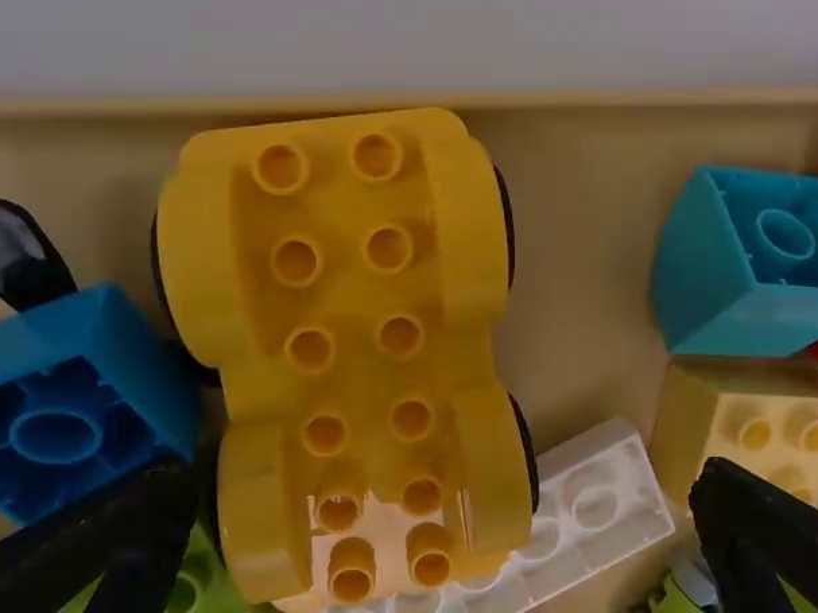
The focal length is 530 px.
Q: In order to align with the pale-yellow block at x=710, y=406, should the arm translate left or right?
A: right
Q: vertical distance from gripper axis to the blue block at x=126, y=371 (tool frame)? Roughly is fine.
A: up: 2 centimeters
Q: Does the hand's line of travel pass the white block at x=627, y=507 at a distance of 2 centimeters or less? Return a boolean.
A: false
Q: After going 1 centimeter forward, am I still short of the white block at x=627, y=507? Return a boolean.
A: true
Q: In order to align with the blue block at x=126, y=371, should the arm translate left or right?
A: left
